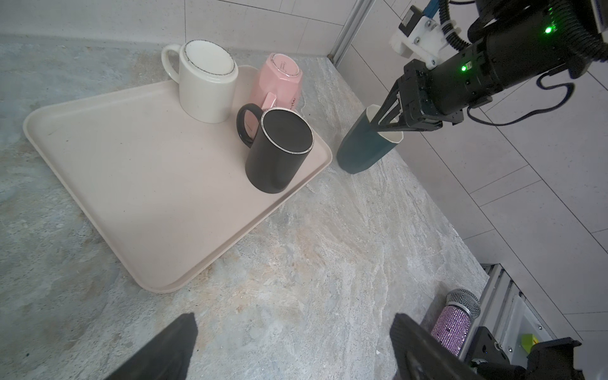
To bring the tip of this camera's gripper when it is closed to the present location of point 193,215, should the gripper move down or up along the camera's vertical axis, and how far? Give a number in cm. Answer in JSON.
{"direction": "up", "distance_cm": 3.0}

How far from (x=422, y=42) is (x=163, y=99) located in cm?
38.4

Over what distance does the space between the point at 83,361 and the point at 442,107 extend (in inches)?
17.62

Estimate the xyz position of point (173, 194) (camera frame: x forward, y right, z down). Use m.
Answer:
(0.286, -0.164, -0.006)

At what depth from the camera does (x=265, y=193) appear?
0.346 m

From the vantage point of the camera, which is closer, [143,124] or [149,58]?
[143,124]

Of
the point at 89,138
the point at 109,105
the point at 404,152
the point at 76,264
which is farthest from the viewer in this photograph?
the point at 404,152

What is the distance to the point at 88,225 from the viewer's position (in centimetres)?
23.6

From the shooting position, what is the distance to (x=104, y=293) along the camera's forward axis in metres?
0.217

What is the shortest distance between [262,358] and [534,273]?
2.129 ft

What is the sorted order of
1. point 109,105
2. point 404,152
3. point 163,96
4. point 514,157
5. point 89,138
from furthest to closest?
point 404,152 → point 514,157 → point 163,96 → point 109,105 → point 89,138

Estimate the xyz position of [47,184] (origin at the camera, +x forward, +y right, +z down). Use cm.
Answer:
(23.6, -27.7, -1.6)

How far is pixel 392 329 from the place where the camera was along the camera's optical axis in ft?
0.308

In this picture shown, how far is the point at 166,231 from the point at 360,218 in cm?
32.2

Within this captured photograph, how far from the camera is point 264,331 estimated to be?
26.1 cm

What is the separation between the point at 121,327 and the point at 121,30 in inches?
17.73

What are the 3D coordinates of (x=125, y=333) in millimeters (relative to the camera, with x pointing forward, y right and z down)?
(210, -169, 125)

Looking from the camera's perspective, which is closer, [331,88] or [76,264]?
[76,264]

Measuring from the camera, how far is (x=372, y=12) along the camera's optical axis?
590 mm

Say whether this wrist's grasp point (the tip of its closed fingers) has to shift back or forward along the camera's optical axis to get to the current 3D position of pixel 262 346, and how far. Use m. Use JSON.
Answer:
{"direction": "forward", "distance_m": 0.159}

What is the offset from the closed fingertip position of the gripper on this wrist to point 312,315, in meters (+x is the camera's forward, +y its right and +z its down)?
(0.199, 0.023, 0.101)

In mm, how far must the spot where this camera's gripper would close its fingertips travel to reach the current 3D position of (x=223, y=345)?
194

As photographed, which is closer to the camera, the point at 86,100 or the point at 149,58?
the point at 86,100

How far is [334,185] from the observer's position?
16.65 inches

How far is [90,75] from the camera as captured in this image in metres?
0.314

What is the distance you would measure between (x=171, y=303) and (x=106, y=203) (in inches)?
5.33

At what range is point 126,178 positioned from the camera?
270 mm
